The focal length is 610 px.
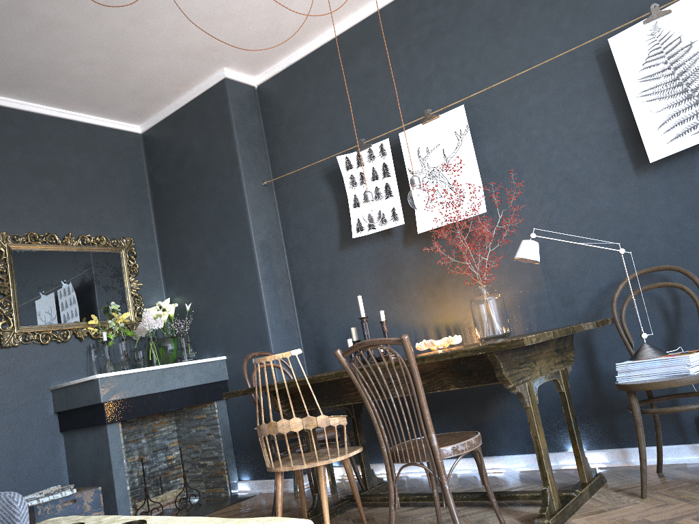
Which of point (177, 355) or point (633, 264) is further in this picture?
point (177, 355)

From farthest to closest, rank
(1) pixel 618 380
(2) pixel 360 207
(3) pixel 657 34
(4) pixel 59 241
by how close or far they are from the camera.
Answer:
(4) pixel 59 241 > (2) pixel 360 207 > (3) pixel 657 34 > (1) pixel 618 380

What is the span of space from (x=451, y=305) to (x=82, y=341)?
2.58 meters

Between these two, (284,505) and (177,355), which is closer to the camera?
(284,505)

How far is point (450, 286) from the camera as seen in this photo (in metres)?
3.62

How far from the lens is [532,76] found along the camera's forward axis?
10.9 feet

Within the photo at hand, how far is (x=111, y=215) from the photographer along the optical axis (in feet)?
15.3

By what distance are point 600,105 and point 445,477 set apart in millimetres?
2085

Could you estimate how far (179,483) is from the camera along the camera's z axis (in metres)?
4.52

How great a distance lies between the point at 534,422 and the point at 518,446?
1076mm

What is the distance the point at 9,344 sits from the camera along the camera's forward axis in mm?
3852

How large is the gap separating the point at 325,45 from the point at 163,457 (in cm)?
320

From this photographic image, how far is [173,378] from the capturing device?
4053 millimetres

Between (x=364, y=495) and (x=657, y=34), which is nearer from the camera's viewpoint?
(x=657, y=34)

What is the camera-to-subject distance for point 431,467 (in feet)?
7.98

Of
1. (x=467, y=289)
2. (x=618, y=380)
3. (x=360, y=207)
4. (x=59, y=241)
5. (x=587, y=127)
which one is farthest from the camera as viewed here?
(x=59, y=241)

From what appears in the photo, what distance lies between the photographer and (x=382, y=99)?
3.92m

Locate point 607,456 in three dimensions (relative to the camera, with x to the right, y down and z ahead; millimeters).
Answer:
(1299, 931, 3044)

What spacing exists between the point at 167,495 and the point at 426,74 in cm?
323

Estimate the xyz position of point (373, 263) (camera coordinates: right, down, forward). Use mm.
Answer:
(155, -57, 3972)

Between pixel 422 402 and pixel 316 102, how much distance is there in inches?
109

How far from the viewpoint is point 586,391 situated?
3.13m

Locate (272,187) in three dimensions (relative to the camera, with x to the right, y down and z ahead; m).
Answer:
(-0.57, -0.63, 4.53)
